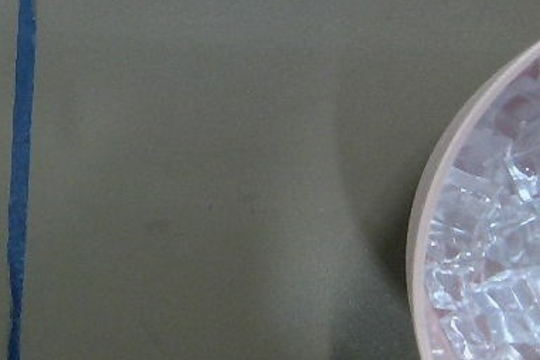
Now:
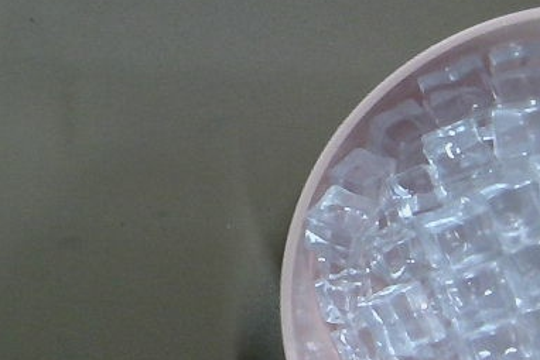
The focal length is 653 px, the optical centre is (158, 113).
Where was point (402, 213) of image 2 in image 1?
[521, 195]
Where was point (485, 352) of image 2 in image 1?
out of view
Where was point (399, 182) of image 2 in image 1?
[515, 163]
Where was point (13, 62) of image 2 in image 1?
[96, 41]
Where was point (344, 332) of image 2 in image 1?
[455, 318]
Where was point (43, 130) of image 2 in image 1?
[127, 111]
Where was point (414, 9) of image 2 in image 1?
out of view
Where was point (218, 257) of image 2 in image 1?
[310, 241]
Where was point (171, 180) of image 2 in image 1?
[261, 161]
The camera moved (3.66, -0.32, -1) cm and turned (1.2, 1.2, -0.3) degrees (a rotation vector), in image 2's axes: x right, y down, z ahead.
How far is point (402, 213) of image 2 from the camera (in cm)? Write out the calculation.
Match in image 1: (521, 195)
Lens distortion: small
With the camera's turn undone = (521, 195) rotated by (-1.2, -1.2, 0.3) degrees = (504, 210)
Disparity in x = 504 − 402 = 102 px
Pixels from centre = 504 − 158 = 346 px
Depth = (focal length × move right − pixels from centre × move ahead) ÷ disparity = (653 × 3.66 − 346 × (-1)) ÷ 102 = (2389.98 − (-346)) ÷ 102 = 2735.98 ÷ 102 = 26.8 cm
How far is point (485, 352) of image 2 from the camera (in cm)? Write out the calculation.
Match in image 1: out of view, so can't triangulate
Depth by eye ≈ 25.9 cm
